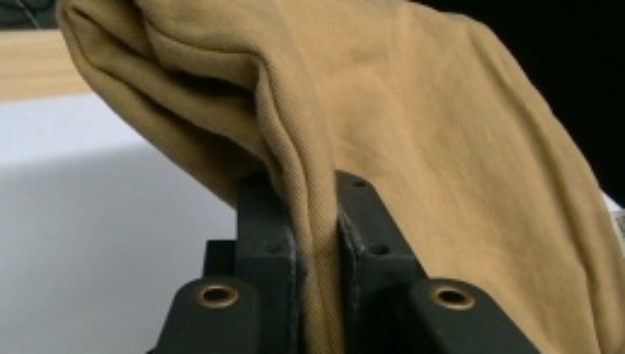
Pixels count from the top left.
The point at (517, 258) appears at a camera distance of 17 centimeters.
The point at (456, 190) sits 17 centimeters from the camera.
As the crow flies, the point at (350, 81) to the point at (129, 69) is 8 centimeters.
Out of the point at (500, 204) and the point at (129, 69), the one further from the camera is the point at (500, 204).
